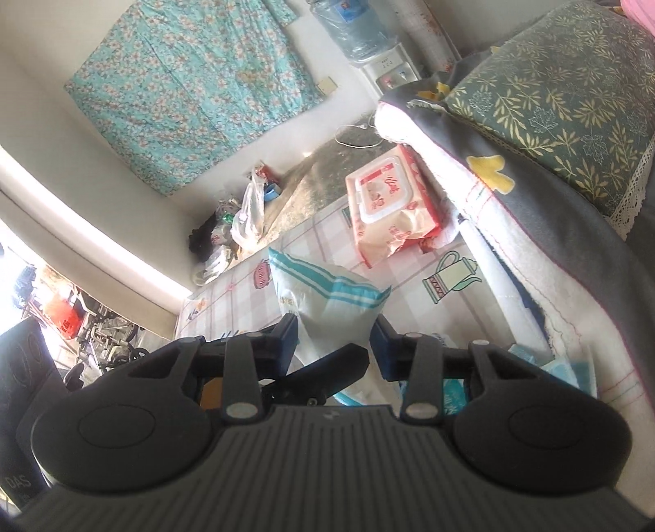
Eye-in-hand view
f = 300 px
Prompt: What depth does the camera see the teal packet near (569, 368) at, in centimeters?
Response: 17.1 centimeters

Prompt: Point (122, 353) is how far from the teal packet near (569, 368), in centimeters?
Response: 238.0 centimeters

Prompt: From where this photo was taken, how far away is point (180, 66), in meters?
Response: 1.327 meters

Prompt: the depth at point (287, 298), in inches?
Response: 5.6 inches

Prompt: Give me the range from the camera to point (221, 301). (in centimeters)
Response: 65.5 centimeters

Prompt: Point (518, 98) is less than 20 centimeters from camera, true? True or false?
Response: false

